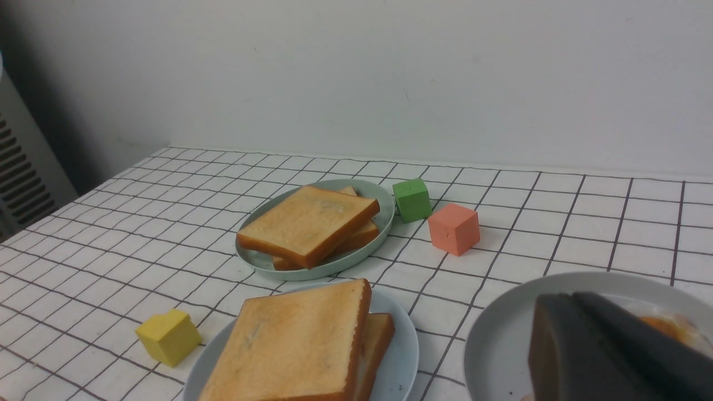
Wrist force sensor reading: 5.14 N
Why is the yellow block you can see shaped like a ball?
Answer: It isn't a ball; the yellow block is shaped like a cube.
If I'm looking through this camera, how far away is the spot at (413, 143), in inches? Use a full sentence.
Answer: The spot at (413, 143) has a depth from the camera of 27.1 inches.
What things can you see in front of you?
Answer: Bread slices, plates or dishes, coloured cubes and part of a dark gripper.
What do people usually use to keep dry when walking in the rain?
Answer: An umbrella or a raincoat.
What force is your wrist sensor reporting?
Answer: 5.14 N
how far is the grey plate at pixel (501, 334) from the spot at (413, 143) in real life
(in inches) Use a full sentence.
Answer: Measured point to point, the spot at (413, 143) and the grey plate at pixel (501, 334) are 13.7 inches apart.
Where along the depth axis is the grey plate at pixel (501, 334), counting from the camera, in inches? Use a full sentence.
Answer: The grey plate at pixel (501, 334) is at a depth of 15.7 inches.
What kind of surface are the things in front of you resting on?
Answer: They are on a white surface with a grid of dark lines, like tiles.
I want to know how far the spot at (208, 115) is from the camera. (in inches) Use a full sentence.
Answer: From the lens, the spot at (208, 115) is about 34.3 inches away.
